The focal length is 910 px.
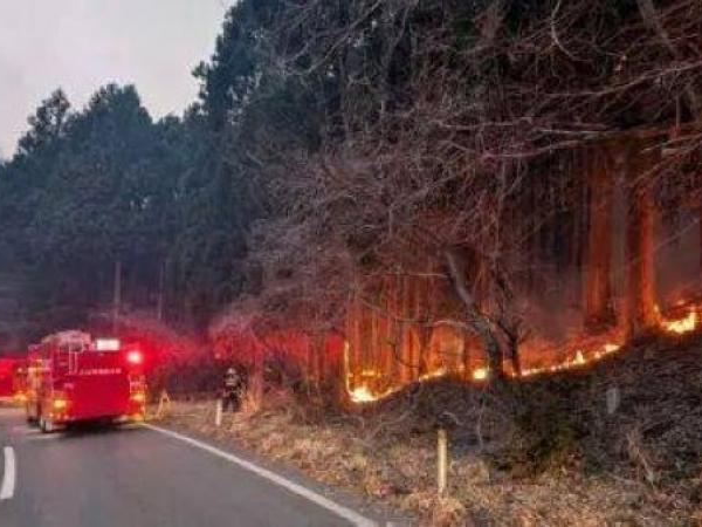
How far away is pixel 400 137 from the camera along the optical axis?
533 inches

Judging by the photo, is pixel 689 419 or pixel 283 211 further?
pixel 283 211

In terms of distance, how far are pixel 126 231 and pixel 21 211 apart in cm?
1264

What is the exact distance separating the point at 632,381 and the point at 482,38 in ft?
18.2

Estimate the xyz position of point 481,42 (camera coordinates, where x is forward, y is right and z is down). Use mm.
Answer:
(11627, 1673, -2829)

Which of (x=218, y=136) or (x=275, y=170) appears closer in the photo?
(x=275, y=170)

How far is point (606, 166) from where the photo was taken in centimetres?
1733

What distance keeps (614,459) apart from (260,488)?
14.1 feet

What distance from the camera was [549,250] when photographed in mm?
22615

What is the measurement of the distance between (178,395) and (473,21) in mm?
30201

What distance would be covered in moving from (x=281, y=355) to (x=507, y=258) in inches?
320

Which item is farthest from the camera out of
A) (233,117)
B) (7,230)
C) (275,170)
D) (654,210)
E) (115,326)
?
(7,230)

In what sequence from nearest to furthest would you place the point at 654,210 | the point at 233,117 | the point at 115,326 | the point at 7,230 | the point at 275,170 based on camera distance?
1. the point at 654,210
2. the point at 275,170
3. the point at 233,117
4. the point at 115,326
5. the point at 7,230

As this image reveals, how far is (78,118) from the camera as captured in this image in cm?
6972

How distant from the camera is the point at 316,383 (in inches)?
866

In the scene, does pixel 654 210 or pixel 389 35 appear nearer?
pixel 389 35

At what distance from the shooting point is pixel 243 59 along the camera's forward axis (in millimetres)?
39360

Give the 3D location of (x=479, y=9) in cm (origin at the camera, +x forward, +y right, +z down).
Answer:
(1320, 187, -369)

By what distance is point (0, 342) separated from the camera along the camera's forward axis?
227ft

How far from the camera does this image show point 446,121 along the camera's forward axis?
12.1 metres

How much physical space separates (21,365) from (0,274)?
1399 inches

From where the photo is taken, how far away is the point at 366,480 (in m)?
11.1

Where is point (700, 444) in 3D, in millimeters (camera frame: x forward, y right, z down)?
(9695, 3725, 1928)
